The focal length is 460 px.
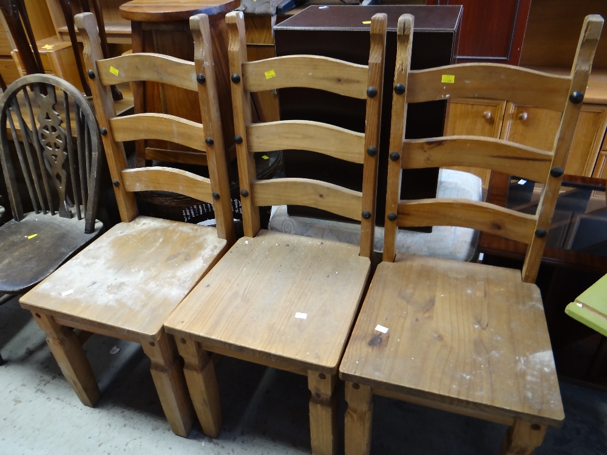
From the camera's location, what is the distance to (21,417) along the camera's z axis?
1526mm

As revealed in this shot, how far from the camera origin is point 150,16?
1389 millimetres

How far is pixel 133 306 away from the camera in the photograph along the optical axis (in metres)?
1.24

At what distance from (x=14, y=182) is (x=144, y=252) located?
685mm

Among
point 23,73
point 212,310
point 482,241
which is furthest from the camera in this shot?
point 23,73

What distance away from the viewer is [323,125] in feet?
3.91

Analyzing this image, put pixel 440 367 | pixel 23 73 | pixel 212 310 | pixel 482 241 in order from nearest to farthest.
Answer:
pixel 440 367, pixel 212 310, pixel 482 241, pixel 23 73

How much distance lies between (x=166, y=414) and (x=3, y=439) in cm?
55

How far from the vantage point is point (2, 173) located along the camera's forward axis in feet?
7.06

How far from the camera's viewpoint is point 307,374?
43.6 inches

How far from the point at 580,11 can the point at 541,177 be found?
178 cm

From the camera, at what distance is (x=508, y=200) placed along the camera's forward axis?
1.55 meters

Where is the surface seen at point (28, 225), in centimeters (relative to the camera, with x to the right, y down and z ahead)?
(-103, -1, 171)

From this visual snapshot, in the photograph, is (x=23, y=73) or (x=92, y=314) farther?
(x=23, y=73)

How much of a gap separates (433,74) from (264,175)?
766 mm

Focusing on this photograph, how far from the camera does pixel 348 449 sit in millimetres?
1213

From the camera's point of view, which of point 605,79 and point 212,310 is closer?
point 212,310

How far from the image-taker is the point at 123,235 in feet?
4.93

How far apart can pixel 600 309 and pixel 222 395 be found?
1.17 metres

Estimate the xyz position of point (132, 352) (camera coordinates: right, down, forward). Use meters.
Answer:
(-0.66, 0.48, 1.75)

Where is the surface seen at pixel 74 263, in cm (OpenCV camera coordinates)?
(-70, 11, 140)

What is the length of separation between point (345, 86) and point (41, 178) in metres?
1.72

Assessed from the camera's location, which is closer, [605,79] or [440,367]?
[440,367]
